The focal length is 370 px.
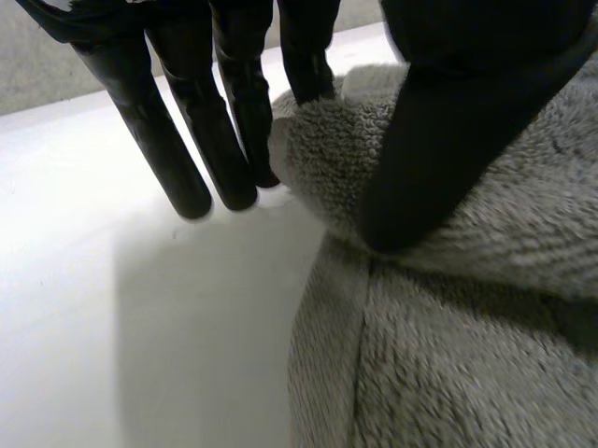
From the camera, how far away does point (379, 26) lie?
690 millimetres

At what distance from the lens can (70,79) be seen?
1.806 feet

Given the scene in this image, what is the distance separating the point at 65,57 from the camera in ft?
1.760

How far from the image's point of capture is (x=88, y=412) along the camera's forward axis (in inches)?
6.69

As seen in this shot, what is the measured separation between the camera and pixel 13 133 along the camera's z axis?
41.7 centimetres

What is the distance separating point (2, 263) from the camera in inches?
9.50

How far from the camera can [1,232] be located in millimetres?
265

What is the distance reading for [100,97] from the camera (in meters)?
0.524
